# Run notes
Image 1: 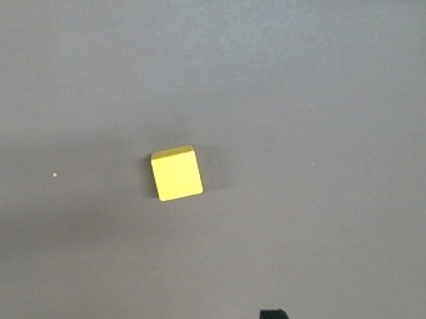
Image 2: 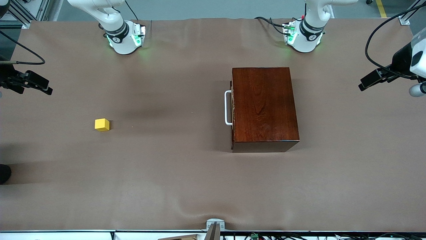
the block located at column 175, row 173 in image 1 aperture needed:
53mm
